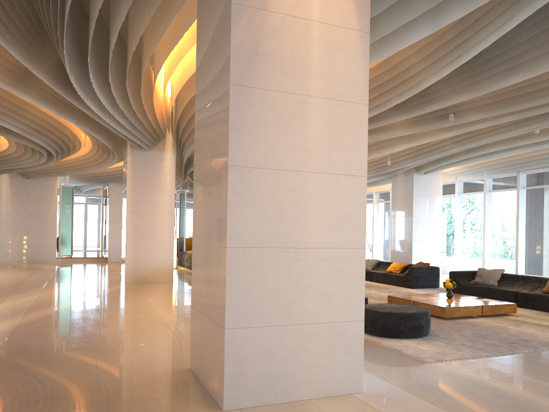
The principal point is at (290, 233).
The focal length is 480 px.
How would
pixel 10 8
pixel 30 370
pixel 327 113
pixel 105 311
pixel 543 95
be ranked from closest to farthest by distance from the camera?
pixel 327 113, pixel 30 370, pixel 10 8, pixel 543 95, pixel 105 311

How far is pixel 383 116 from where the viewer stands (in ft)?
29.8

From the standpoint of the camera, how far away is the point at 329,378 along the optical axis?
13.1 feet

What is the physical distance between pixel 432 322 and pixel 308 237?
4396mm

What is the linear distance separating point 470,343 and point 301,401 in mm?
3147

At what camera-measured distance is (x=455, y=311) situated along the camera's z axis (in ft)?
25.6

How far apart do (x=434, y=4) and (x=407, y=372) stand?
3607mm

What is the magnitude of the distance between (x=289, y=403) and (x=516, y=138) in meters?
9.41

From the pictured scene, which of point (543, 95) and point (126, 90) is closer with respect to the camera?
point (543, 95)

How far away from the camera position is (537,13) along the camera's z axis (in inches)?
219

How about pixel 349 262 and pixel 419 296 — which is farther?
pixel 419 296

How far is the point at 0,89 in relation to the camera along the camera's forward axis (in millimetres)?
8799

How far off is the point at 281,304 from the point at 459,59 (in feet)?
13.4

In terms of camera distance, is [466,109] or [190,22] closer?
[190,22]

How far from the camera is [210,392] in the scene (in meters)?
3.98

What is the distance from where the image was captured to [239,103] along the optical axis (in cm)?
368

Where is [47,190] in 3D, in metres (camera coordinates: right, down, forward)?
(-10.48, -1.87, 20.51)

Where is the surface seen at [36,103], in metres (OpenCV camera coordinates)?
(-4.35, -2.23, 8.14)

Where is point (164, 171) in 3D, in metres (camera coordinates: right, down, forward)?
(-3.41, -1.66, 12.82)

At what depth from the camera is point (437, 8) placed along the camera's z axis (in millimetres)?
4917

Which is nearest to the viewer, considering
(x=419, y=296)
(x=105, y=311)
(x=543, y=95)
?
(x=543, y=95)

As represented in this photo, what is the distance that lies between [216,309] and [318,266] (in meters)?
0.90

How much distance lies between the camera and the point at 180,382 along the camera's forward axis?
4.32 m
